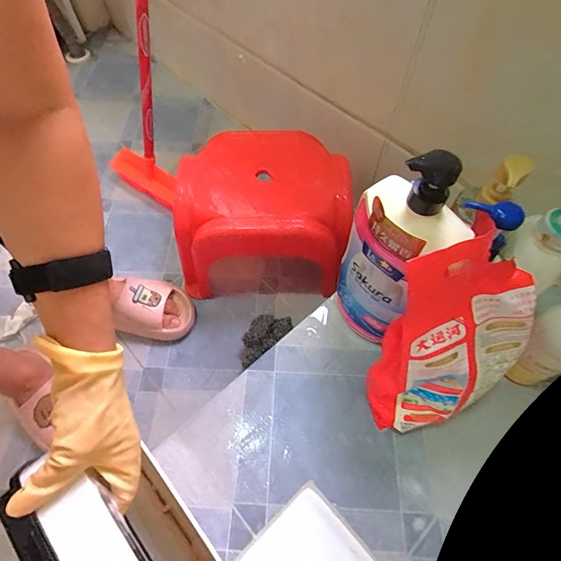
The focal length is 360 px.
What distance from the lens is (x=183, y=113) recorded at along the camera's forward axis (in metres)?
1.06

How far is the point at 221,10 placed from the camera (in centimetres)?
86.1

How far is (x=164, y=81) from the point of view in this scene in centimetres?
112.4

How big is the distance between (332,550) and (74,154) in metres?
0.50

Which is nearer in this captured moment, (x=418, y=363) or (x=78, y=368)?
(x=78, y=368)

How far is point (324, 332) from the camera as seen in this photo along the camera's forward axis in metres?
0.57

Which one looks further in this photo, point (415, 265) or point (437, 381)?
point (437, 381)

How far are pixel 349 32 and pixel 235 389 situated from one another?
0.64 metres

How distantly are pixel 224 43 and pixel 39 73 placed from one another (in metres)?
0.84

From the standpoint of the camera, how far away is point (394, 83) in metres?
0.65

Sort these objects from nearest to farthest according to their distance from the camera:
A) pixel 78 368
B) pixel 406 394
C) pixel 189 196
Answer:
1. pixel 78 368
2. pixel 406 394
3. pixel 189 196

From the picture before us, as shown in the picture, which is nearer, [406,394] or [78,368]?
[78,368]

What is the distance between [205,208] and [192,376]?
12.84 inches

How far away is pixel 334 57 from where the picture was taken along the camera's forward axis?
709 millimetres

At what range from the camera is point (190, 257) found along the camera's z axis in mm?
702

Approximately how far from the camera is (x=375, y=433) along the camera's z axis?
49.9 cm

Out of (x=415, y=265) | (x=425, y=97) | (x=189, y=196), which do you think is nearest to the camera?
(x=415, y=265)

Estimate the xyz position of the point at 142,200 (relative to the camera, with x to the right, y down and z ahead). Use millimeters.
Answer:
(-346, -202, 911)

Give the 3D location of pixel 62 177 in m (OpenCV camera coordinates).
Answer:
(-0.149, -0.071, 0.249)

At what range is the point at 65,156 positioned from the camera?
0.25 meters

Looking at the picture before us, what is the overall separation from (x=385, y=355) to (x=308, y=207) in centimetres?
32.3

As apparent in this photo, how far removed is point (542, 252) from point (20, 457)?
0.86 metres

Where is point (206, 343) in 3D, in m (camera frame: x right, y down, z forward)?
(-0.152, 0.128, 0.742)
